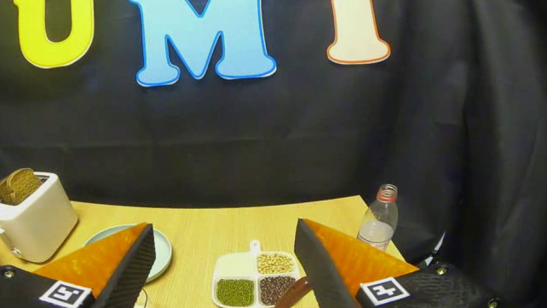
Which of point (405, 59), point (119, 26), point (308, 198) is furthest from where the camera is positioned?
point (308, 198)

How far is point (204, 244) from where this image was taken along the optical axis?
55.1 cm

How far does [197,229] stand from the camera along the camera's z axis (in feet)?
1.96

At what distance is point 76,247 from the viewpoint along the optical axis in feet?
1.58

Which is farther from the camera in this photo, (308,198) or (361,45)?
(308,198)

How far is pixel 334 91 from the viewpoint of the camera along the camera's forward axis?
648 mm

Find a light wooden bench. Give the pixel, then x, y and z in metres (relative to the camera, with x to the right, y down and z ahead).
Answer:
[186, 226], at (-0.196, 0.200, 0.601)

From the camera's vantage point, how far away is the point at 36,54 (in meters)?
0.50

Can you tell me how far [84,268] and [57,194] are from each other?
0.57 meters

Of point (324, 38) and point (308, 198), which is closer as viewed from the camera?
point (324, 38)

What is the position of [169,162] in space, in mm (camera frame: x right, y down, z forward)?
(-273, 32, 690)

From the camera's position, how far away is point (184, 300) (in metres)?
0.41

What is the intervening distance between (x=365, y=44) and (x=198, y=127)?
48.3 cm

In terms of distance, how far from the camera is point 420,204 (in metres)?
0.75

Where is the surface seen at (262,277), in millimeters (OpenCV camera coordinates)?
(-8, 259, 455)

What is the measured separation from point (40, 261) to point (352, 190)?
0.83 meters

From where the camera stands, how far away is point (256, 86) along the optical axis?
0.63m

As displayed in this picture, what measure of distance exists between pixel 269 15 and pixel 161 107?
0.37 meters
